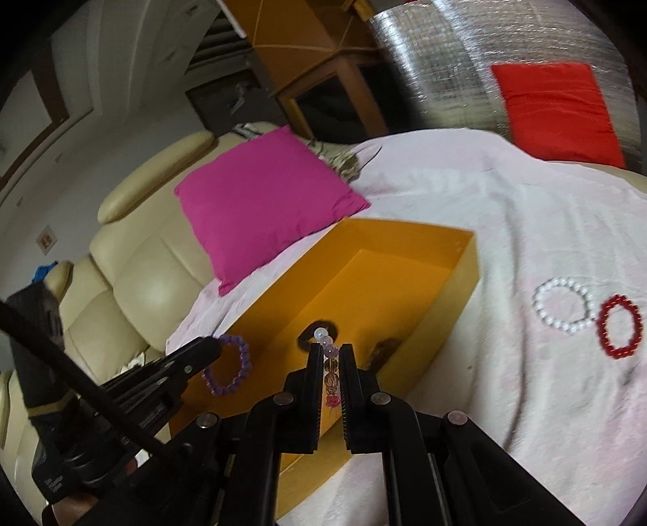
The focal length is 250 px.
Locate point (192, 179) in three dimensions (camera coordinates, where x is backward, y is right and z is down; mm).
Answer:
(-545, -356, -280)

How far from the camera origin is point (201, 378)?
277mm

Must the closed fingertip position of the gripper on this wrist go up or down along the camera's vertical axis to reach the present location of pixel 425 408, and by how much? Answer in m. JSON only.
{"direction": "down", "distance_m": 0.064}

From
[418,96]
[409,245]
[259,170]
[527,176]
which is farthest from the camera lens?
[418,96]

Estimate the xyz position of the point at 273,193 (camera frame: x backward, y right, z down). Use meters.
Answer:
(-0.513, -0.119, -0.202)

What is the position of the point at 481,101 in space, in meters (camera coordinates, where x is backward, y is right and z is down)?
(-0.595, 0.572, -0.682)

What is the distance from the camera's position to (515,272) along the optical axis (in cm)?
21.4

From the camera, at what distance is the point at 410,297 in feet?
0.876

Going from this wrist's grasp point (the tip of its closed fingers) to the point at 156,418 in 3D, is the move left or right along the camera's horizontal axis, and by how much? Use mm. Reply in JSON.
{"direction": "left", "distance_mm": 85}

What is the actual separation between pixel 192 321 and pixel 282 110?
974 millimetres

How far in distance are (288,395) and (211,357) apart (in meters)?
0.116

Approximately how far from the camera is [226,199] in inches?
20.08

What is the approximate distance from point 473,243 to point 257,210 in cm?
43.4

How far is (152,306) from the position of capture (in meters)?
0.536

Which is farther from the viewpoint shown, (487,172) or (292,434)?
(487,172)

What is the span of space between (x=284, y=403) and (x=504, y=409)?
0.557 ft

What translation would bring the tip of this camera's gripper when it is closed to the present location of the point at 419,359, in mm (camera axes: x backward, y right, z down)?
(-54, 73, 23)

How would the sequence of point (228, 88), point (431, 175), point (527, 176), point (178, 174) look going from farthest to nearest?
point (228, 88) → point (178, 174) → point (431, 175) → point (527, 176)

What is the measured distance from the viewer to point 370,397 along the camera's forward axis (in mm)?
80

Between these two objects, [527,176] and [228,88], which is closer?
[527,176]

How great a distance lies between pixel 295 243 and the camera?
1.721 feet

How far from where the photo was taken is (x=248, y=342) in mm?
307

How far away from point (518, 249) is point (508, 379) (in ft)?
0.541

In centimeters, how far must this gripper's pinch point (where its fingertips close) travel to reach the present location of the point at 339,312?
17.4

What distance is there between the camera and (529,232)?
0.239m

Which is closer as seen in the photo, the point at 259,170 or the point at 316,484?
the point at 316,484

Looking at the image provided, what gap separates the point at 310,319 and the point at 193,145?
0.782 metres
